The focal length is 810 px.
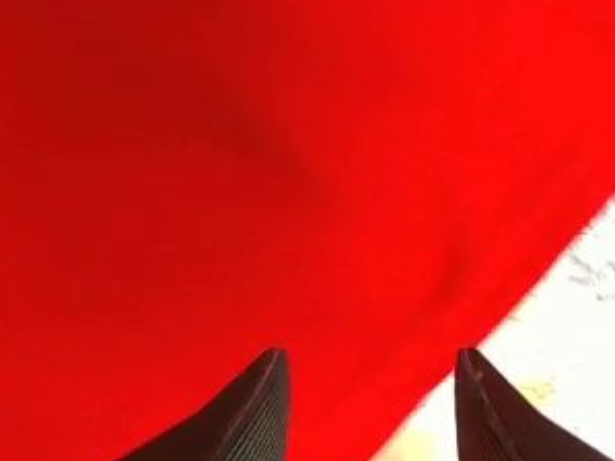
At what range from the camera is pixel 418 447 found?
270mm

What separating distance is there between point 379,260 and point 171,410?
0.241 ft

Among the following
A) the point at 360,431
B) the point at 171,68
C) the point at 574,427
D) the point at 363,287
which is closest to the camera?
the point at 171,68

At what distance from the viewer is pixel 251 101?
0.654ft

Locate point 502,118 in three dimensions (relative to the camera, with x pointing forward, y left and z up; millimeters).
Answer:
(220, -54, 31)

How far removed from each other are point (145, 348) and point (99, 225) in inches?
1.55

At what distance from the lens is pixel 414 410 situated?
0.26 m

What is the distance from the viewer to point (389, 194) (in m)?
0.22

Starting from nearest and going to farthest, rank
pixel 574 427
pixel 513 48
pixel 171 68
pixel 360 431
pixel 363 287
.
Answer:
pixel 171 68 → pixel 513 48 → pixel 363 287 → pixel 360 431 → pixel 574 427

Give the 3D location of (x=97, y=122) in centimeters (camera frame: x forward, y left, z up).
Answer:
(19.2, 4.8, 2.5)

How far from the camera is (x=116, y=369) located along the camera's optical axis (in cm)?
22.3

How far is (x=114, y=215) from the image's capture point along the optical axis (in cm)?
20.3

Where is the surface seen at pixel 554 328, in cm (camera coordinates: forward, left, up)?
(26.3, -8.2, -3.3)

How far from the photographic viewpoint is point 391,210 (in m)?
0.22

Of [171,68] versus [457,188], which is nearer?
[171,68]

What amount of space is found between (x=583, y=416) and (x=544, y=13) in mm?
152

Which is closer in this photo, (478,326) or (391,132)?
(391,132)

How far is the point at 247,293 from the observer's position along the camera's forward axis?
0.22m

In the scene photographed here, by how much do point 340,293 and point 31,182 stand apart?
0.287ft

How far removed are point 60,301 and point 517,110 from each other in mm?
131

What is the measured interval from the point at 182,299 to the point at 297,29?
77 mm

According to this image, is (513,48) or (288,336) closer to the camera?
(513,48)

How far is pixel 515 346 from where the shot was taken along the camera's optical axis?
10.30 inches
